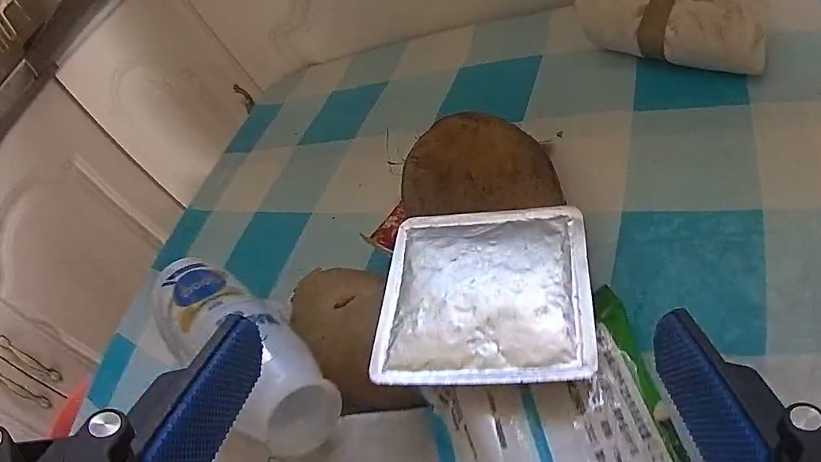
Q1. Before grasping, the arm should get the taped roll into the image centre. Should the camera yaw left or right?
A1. right

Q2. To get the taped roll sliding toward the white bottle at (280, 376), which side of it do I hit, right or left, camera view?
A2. right

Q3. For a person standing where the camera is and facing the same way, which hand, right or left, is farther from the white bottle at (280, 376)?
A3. right

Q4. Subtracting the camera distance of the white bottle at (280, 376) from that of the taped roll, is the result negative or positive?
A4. positive

